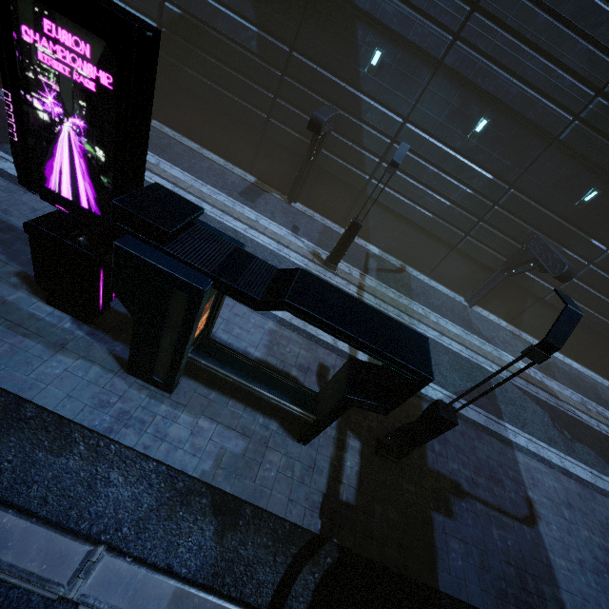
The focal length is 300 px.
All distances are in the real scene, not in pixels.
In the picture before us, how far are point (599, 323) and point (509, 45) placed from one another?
15.3m

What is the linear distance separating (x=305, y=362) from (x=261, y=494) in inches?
152

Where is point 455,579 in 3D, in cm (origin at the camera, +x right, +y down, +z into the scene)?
(341, 624, 689)

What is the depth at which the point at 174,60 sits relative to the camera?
14.7 m

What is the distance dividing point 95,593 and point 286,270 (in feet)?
19.7

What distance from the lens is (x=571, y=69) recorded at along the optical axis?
1185 centimetres

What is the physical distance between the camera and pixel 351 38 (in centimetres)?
1292

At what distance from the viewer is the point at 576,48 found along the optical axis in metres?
11.5

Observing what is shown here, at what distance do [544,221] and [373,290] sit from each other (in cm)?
935

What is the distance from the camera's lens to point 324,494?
22.7 ft

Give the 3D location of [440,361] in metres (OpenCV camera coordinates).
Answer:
(5.65, 2.36, 12.68)

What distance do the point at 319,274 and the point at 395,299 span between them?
13.7 ft

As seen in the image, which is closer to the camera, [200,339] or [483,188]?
[200,339]

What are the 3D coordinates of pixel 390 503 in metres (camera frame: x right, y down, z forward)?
(2.11, 4.88, 7.46)

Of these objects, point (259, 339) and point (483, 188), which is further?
point (483, 188)

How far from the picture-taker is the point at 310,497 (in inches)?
266

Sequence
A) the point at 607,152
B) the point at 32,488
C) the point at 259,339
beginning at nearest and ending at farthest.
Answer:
1. the point at 32,488
2. the point at 259,339
3. the point at 607,152

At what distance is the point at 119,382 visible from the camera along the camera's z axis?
21.8 ft

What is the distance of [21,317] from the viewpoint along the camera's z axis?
668cm

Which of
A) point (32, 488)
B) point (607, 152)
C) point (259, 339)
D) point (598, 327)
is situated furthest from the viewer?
point (598, 327)

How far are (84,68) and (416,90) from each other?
13699mm

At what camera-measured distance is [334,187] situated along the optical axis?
16.6 metres

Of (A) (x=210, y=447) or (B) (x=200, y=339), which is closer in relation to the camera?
(A) (x=210, y=447)
